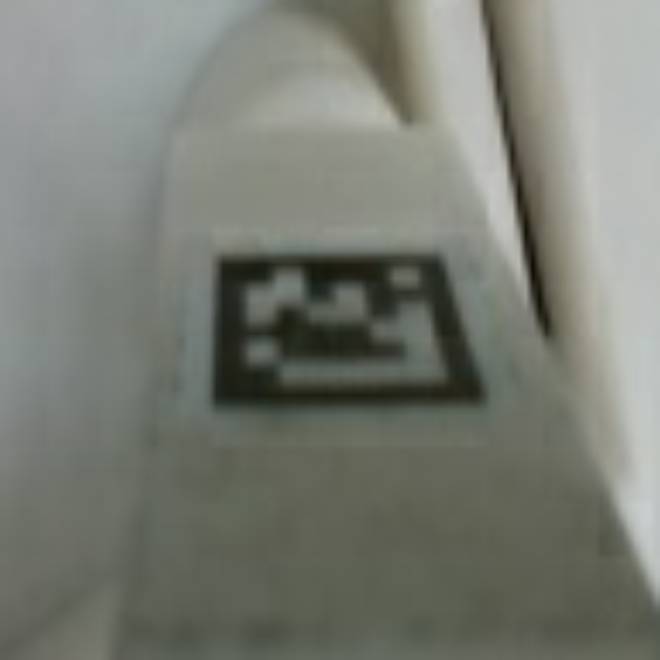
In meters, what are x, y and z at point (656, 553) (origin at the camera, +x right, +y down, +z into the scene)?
(0.042, 0.016, 0.142)

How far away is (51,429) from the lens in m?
0.154

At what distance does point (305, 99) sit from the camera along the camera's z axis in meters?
0.139

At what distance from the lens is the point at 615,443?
13.9cm

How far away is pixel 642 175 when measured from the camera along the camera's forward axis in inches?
5.20

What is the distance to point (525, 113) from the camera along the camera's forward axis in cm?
13.1

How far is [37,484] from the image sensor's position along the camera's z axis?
155 millimetres

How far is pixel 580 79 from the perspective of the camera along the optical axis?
129mm

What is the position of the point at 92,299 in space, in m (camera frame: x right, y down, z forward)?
(-0.033, -0.002, 0.151)

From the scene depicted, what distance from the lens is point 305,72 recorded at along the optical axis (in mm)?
142

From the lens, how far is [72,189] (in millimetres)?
148

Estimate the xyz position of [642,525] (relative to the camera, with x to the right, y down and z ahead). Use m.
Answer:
(0.040, 0.014, 0.141)
